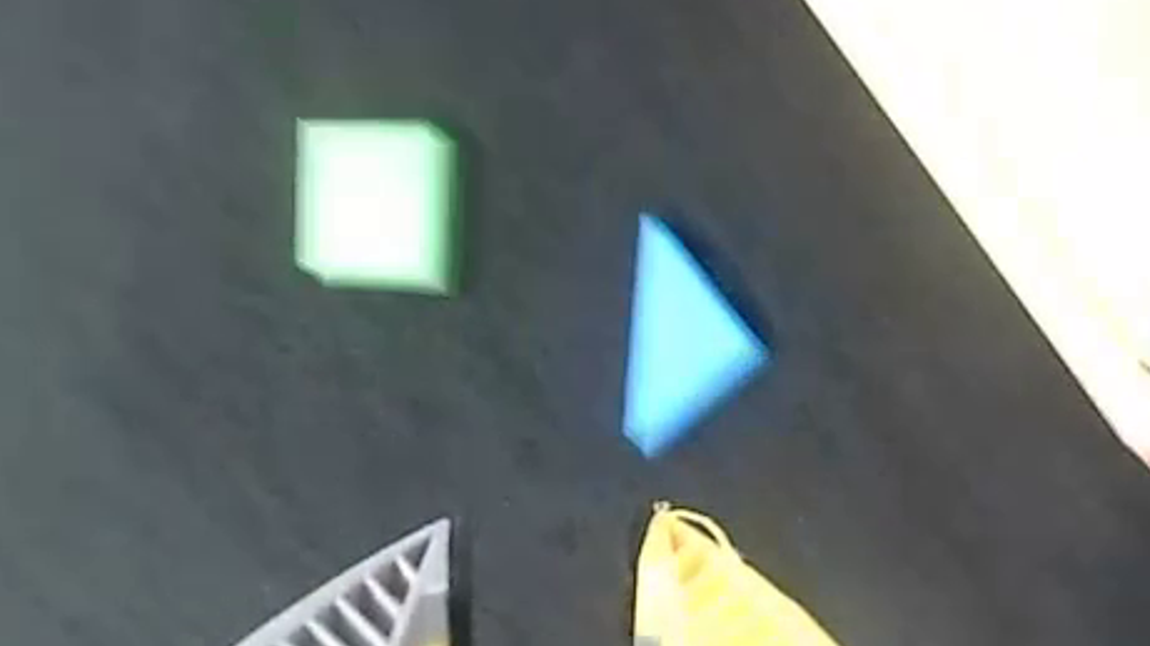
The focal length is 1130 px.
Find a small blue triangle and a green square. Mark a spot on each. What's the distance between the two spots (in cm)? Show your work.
Small blue triangle: at (682, 337), depth ≈ 24.2 cm
Green square: at (375, 203), depth ≈ 27.2 cm
Offset across the image ≈ 7.7 cm
Depth offset = 27.2 - 24.2 = 3.0 cm
Distance = √(offset across the image² + depth offset²) = √(7.7² + 3.0²) = 8.3 cm
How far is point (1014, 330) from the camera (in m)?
0.22
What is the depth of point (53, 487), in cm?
33.2
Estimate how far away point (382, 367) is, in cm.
28.3
